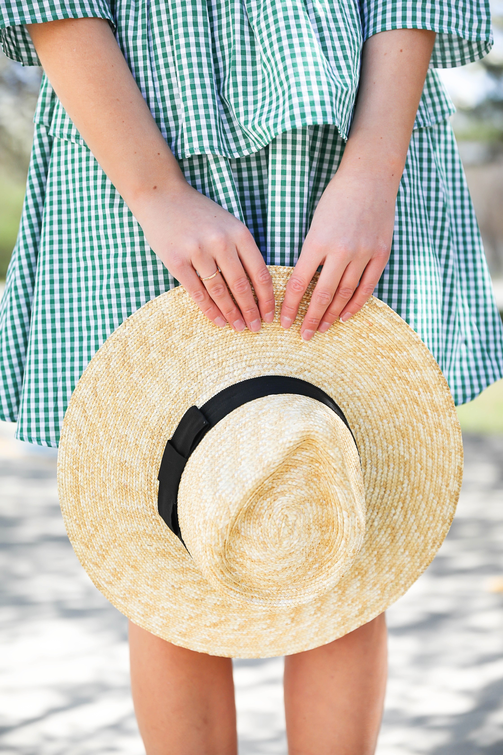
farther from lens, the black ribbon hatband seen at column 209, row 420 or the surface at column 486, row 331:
surface at column 486, row 331
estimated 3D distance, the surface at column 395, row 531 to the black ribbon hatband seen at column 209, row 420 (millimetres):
223
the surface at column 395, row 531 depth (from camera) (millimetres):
1037
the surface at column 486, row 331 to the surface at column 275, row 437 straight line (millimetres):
391
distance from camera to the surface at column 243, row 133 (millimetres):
1001
